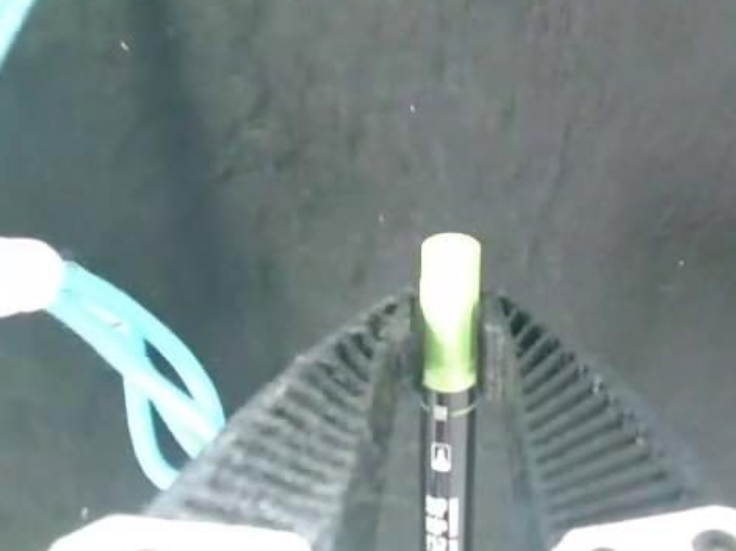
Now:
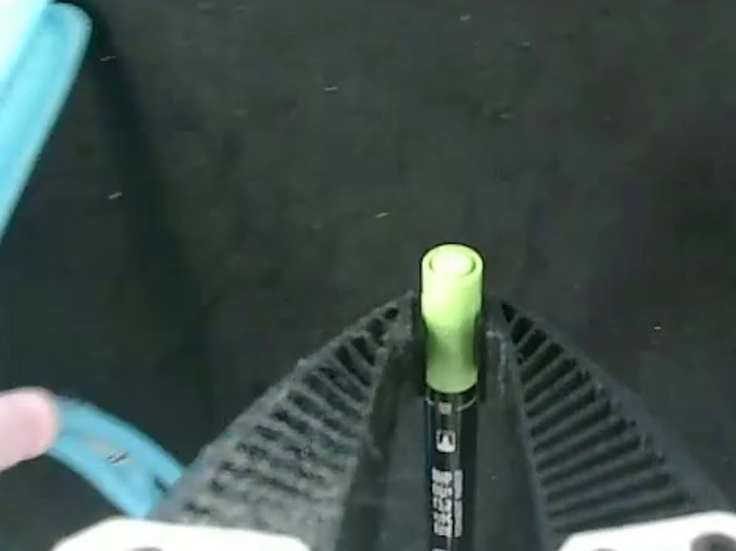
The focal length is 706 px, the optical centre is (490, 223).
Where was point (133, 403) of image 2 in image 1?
[132, 267]
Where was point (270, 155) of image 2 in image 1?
[299, 25]
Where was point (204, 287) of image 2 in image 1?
[216, 156]
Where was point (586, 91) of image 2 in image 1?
[643, 3]
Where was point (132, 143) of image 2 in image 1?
out of view
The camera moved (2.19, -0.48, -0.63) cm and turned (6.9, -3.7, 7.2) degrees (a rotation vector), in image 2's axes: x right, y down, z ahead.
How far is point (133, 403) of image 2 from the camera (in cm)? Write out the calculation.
Same point in image 1: (132, 267)
Lens distortion: small
With the camera's turn undone = (132, 267) rotated by (-6.9, 3.7, -7.2) degrees = (195, 392)
Parallax in x = 195 - 133 = 62 px
Pixels from centre = 195 - 490 = -295 px
Depth = (focal length * move right - pixels from centre * move ahead) / parallax = (706 * 2.19 - (-295) * (-0.63)) / 62 = (1546.14 - 185.85) / 62 = 1360.29 / 62 = 21.9 cm
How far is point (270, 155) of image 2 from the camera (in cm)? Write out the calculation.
Same point in image 1: (299, 25)
Lens distortion: small
With the camera's turn undone = (299, 25) rotated by (-6.9, 3.7, -7.2) degrees = (334, 138)
Parallax in x = 334 - 270 = 64 px
Pixels from centre = 334 - 490 = -156 px
Depth = (focal length * move right - pixels from centre * move ahead) / parallax = (706 * 2.19 - (-156) * (-0.63)) / 64 = (1546.14 - 98.28) / 64 = 1447.86 / 64 = 22.6 cm
